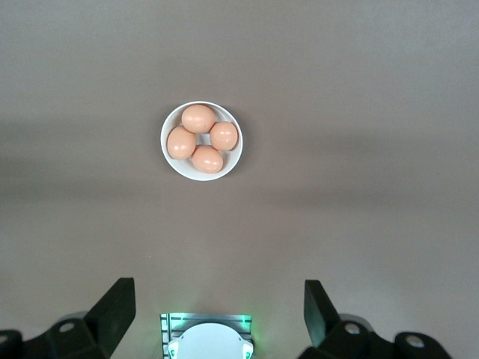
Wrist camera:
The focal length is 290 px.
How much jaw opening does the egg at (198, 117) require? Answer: 47 millimetres
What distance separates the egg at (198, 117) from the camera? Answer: 406 millimetres
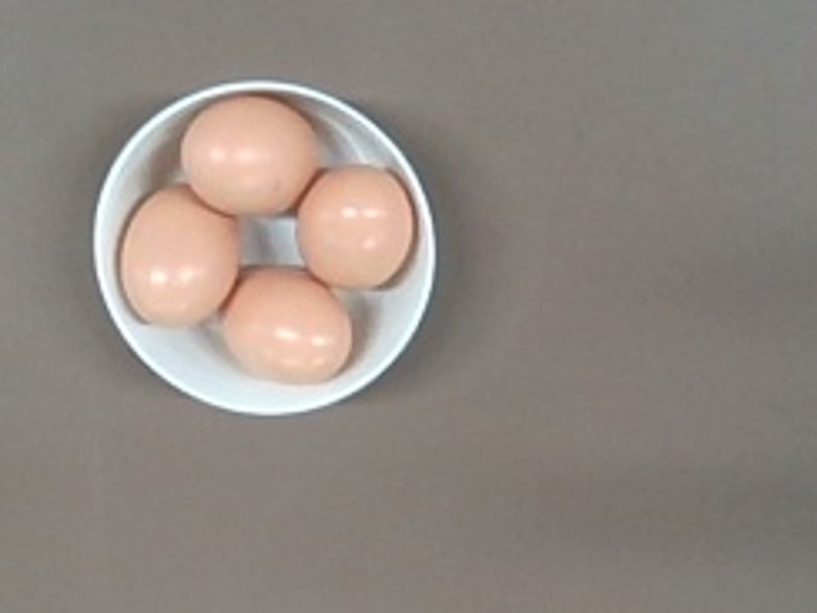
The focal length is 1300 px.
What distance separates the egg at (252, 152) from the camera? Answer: 438 millimetres
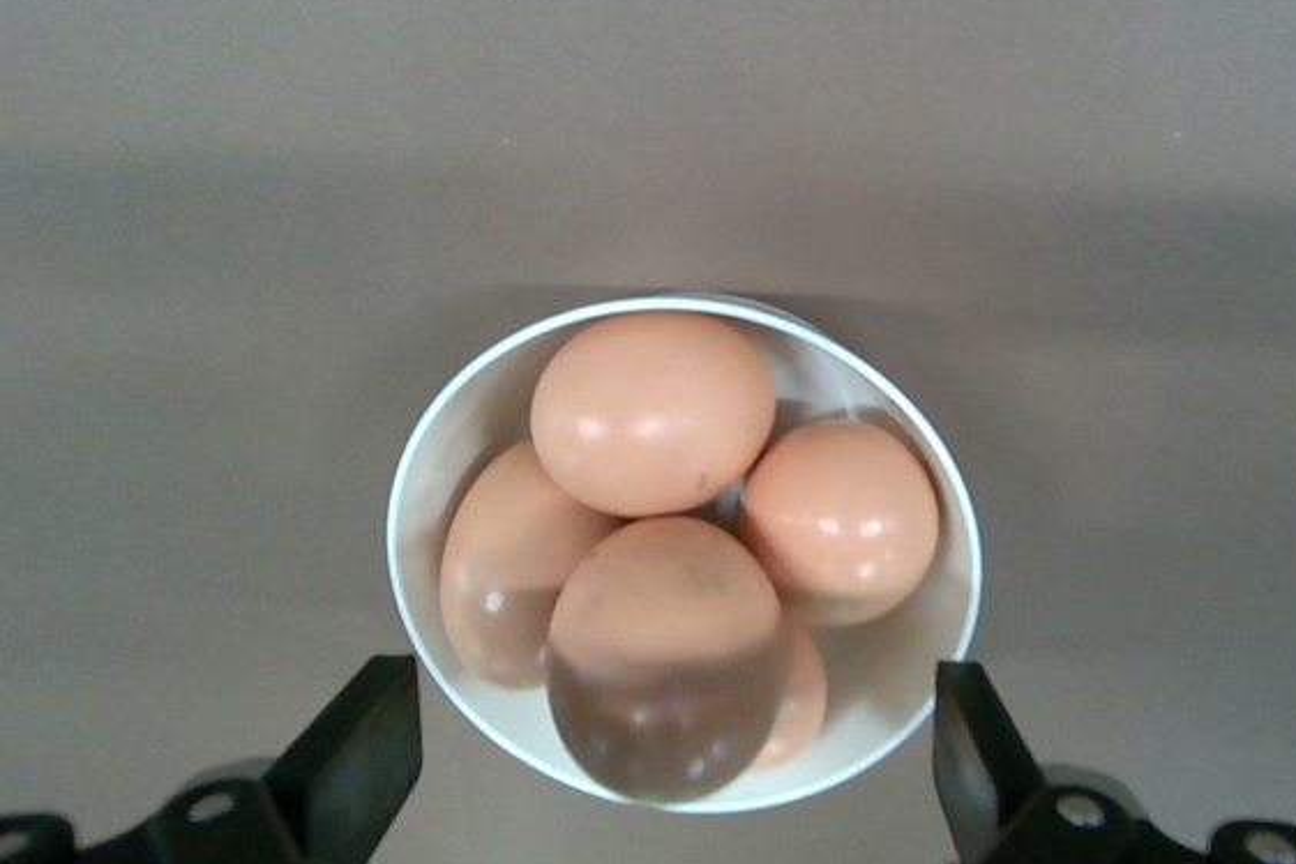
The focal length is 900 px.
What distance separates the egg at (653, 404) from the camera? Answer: 163 millimetres
